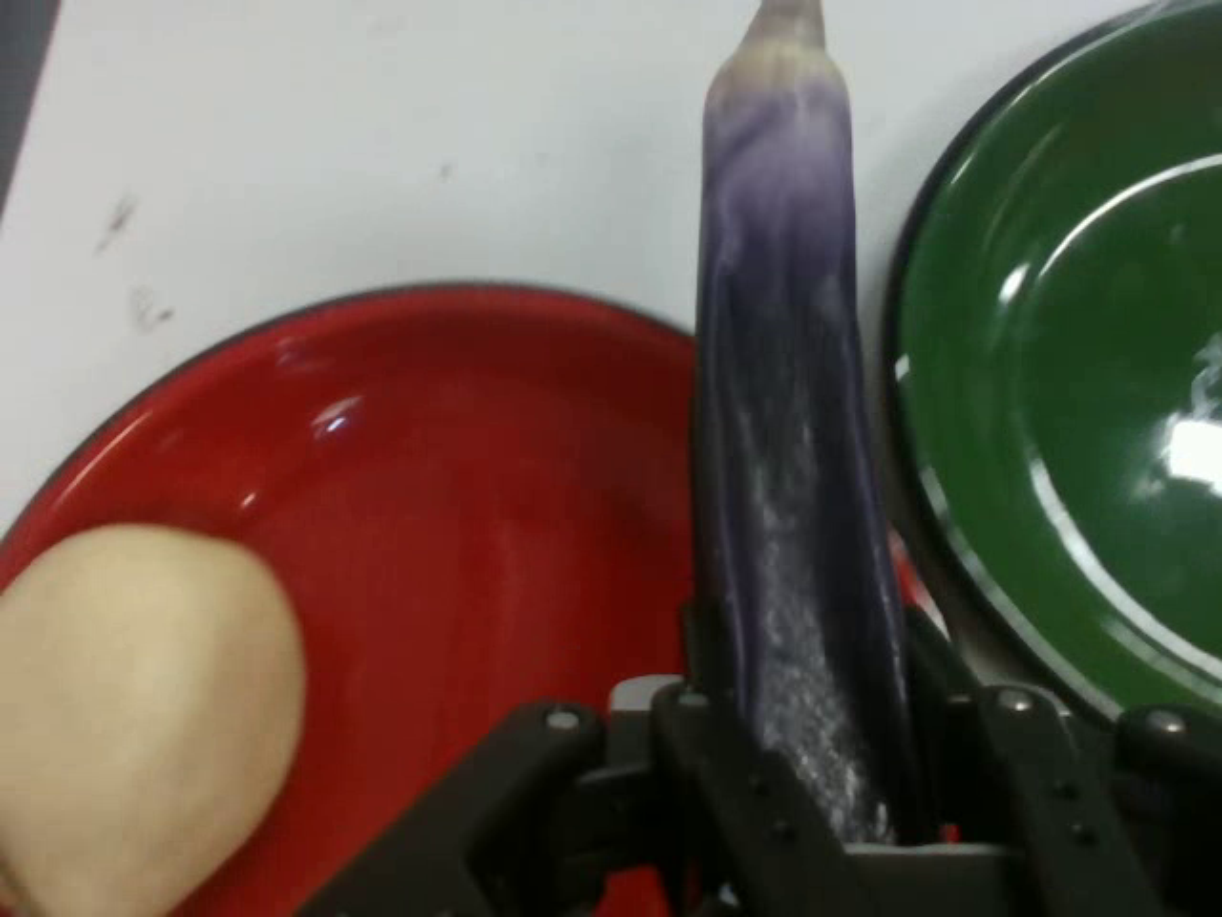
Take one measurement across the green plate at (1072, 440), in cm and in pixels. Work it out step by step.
True span ≈ 14.9 cm
Edge pixels: (1054, 58), (1054, 677)
Apparent span = 677 − 58 = 619 px
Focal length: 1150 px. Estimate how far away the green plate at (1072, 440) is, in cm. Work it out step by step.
Distance = focal length × true span ÷ apparent span = 1150 × 14.9 ÷ 619 = 27.7 cm
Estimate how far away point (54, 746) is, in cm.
23.4
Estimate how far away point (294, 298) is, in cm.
33.8
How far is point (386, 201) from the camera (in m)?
0.344
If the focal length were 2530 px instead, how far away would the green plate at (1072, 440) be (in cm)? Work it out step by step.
Distance = focal length × true span ÷ apparent span = 2530 × 14.9 ÷ 619 = 60.9 cm
